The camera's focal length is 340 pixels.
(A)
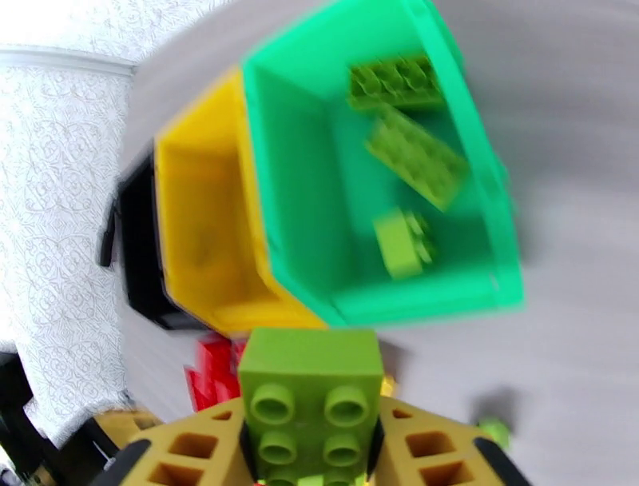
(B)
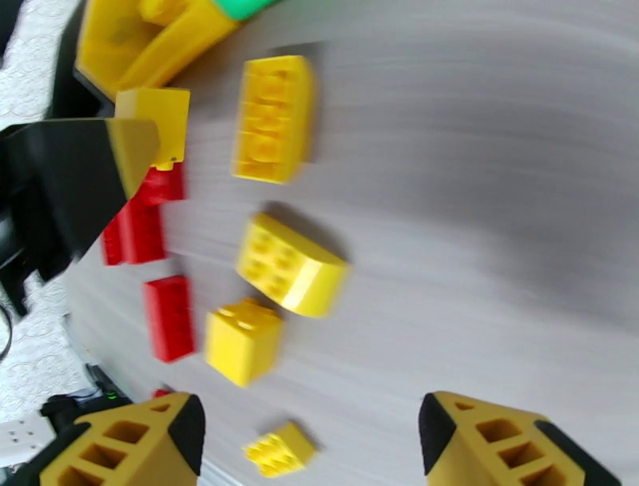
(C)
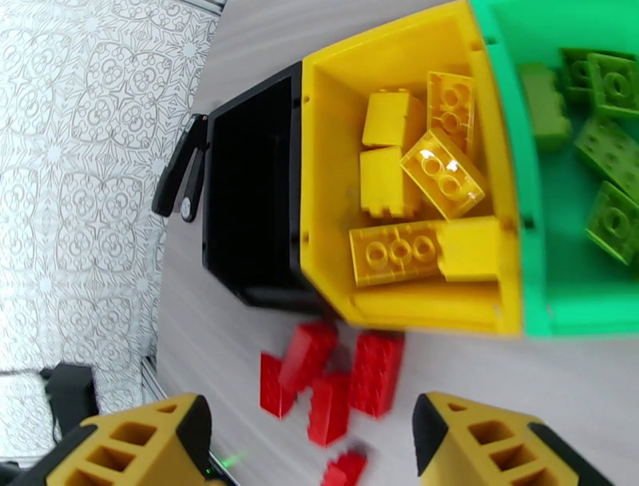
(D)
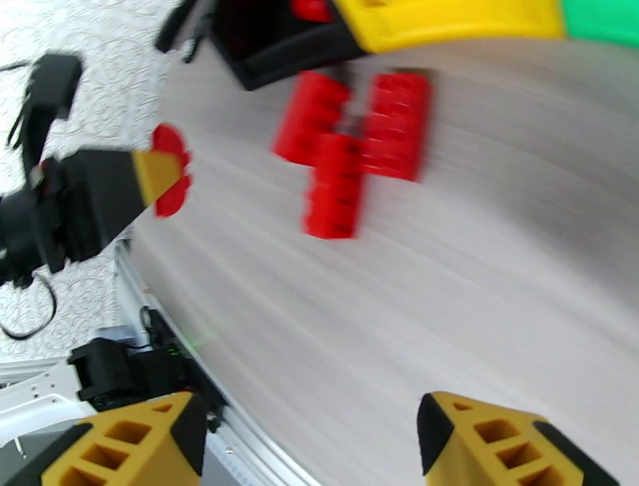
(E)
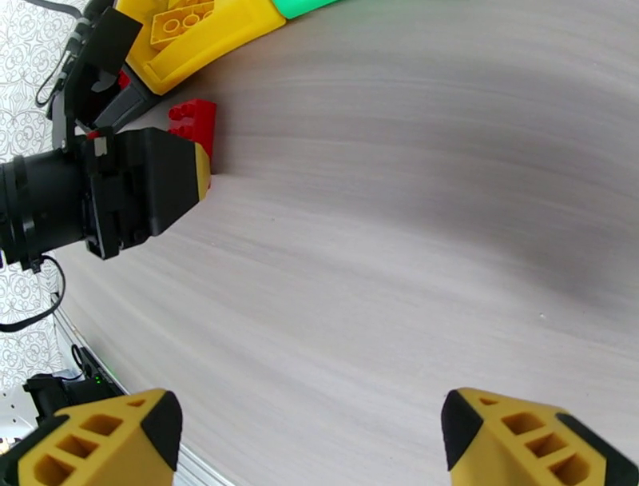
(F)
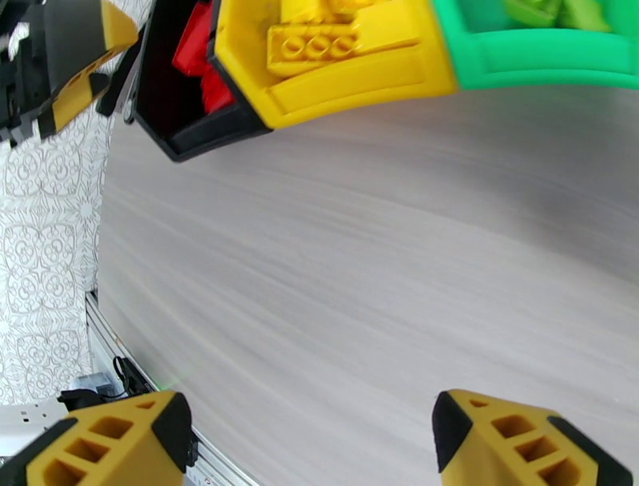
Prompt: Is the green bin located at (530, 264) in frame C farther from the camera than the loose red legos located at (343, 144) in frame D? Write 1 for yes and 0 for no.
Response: 0

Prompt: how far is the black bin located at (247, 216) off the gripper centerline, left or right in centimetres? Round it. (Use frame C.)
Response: 7 centimetres left

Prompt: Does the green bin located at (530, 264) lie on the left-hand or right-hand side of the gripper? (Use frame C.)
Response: Right

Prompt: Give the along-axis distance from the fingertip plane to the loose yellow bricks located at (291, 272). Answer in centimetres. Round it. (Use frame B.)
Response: 8 centimetres

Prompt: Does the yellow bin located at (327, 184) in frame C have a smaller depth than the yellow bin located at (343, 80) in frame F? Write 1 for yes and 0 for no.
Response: 0

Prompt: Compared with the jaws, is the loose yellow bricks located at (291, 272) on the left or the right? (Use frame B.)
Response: Left

